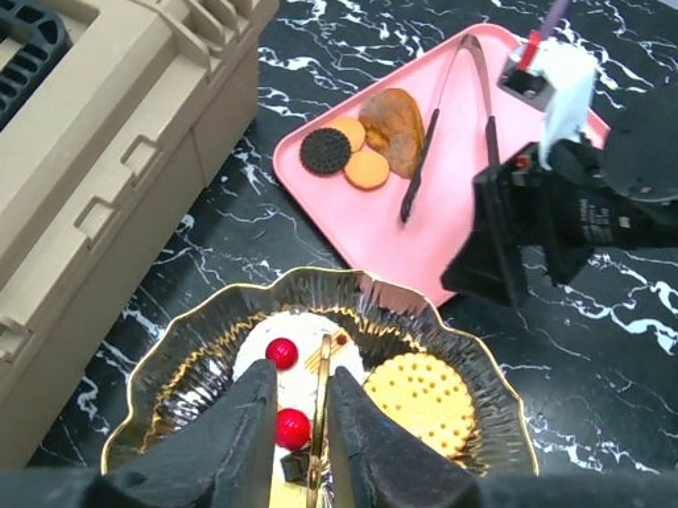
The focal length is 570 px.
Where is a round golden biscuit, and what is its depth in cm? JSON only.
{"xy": [417, 389], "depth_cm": 24.2}
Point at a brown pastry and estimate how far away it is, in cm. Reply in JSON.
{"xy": [389, 116], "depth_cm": 55.5}
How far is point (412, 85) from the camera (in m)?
0.593
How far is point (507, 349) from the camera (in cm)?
50.8
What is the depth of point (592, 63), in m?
0.350
